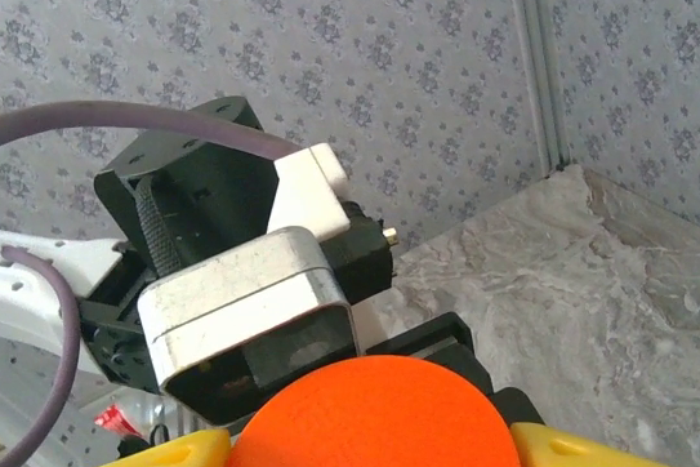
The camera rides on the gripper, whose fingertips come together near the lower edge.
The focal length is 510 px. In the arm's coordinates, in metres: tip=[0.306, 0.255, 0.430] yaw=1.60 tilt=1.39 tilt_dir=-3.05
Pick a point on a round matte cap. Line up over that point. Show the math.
Round matte cap: at (369, 456)
Going straight down, the gripper lands at: (369, 453)
Offset right in the image ≈ 0.004 m
Offset up in the image ≈ -0.009 m
Image right, in the arm's axes = (cos(yaw), sin(yaw)) = (cos(1.60), sin(1.60)) = (-0.029, 1.000)
Image up, in the arm's axes = (-sin(yaw), cos(yaw)) = (-1.000, -0.029)
Move = offset right · image right + offset up · image up = 0.004 · (-0.029, 1.000) + (-0.009) · (-1.000, -0.029) = (0.009, 0.004) m
Goal = tip + move = (0.306, 0.255) + (0.009, 0.004) = (0.315, 0.259) m
Length of the move = √(0.009² + 0.004²) = 0.010 m
Already lined up (within 0.02 m)? 0.010 < 0.02, so yes
